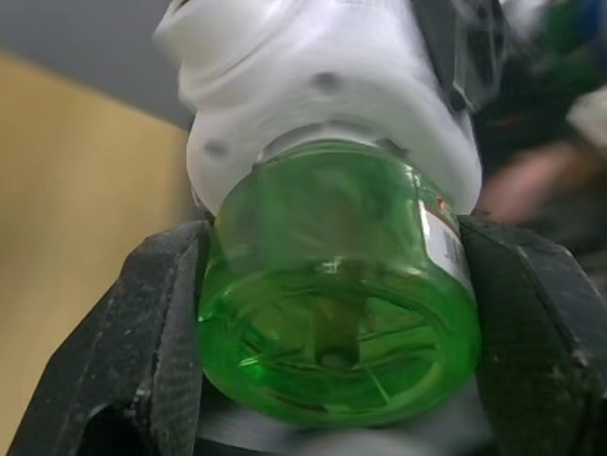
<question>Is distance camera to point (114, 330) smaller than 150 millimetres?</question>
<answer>Yes.</answer>
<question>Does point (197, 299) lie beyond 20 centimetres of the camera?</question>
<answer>No.</answer>
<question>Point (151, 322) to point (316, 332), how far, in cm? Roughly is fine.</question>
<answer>Close to 3 centimetres.</answer>
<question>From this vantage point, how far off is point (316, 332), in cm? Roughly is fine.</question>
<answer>Its depth is about 9 centimetres.</answer>
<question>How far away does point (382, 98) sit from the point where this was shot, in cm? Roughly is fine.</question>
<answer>Close to 10 centimetres.</answer>
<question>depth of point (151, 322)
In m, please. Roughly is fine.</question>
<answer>Its depth is about 0.07 metres.</answer>
